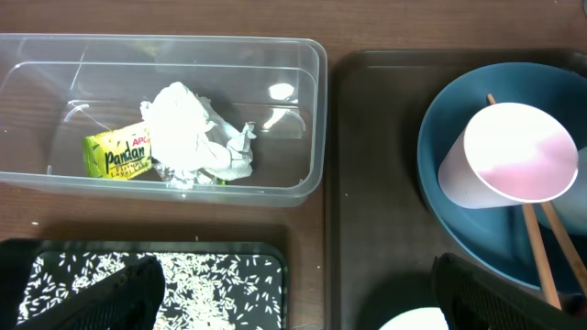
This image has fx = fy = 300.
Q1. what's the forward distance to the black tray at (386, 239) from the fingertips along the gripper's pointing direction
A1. About 5.9 inches.

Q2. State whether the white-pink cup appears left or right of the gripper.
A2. Right.

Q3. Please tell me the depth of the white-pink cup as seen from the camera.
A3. About 9.9 inches.

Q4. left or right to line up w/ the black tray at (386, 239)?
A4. Right.

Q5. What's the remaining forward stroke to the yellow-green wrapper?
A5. About 8.4 inches.

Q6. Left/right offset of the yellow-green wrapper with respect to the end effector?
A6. Left by 7.3 inches.

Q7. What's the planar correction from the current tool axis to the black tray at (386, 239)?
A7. Right by 3.4 inches, down by 4.5 inches.

